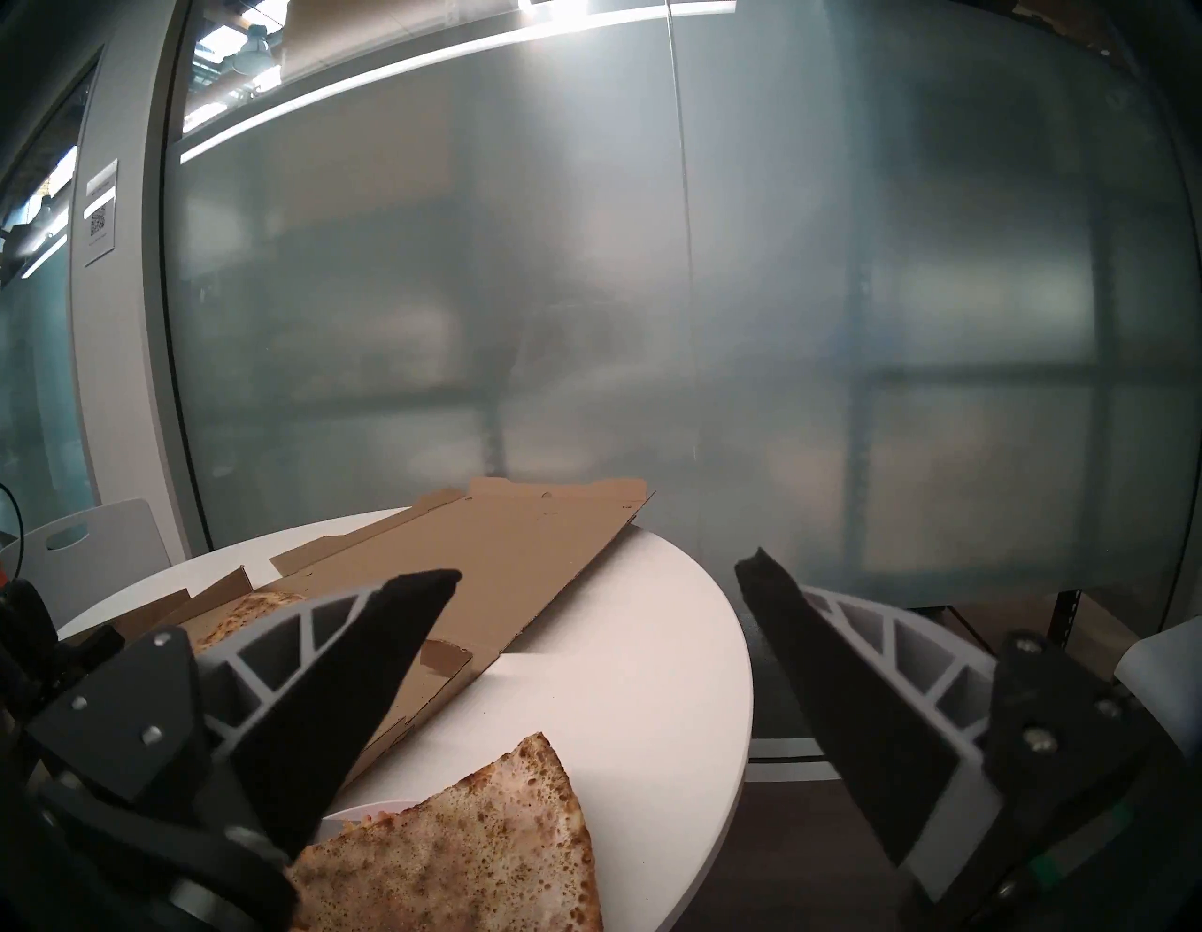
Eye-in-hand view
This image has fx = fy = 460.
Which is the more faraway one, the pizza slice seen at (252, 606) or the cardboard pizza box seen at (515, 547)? The cardboard pizza box.
